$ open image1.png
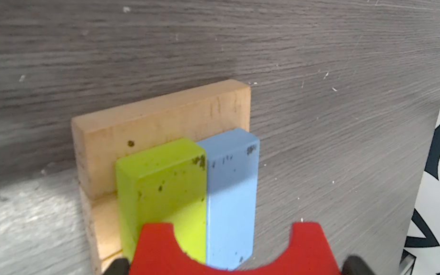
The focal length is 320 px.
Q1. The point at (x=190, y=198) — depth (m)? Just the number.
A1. 0.122

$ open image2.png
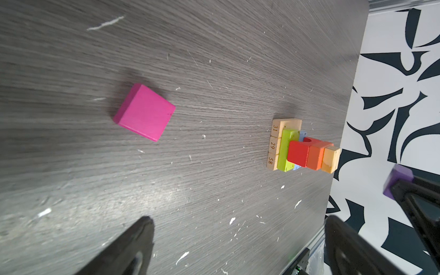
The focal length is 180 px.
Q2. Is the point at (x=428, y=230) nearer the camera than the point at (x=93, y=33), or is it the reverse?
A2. point at (x=93, y=33)

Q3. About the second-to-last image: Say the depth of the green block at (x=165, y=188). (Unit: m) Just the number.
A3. 0.113

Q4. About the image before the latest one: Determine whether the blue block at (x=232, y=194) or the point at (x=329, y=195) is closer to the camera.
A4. blue block at (x=232, y=194)

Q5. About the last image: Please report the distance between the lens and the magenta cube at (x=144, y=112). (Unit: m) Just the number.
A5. 0.131

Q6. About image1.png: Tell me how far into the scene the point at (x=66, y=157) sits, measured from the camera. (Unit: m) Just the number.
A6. 0.117

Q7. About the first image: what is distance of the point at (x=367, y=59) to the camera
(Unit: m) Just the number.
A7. 0.239

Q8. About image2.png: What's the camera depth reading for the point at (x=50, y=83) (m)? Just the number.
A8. 0.109

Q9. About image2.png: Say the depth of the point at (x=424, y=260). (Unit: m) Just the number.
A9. 0.490

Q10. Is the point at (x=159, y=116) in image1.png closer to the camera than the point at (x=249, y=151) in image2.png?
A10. Yep.

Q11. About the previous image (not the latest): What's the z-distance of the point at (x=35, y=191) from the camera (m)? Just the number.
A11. 0.115

